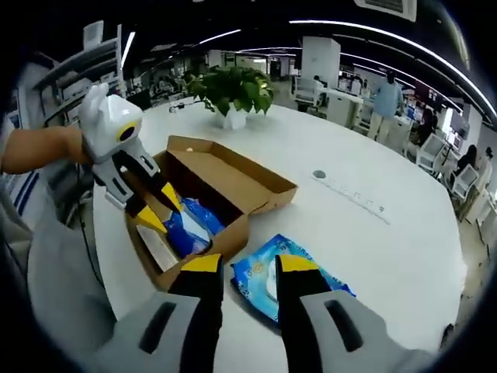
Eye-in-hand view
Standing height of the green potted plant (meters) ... 0.256
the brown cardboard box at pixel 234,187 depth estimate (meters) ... 0.306
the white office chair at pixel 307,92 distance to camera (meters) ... 2.641
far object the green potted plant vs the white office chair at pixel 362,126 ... white office chair
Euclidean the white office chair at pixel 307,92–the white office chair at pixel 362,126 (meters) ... 1.216
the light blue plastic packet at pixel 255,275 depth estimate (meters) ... 0.201
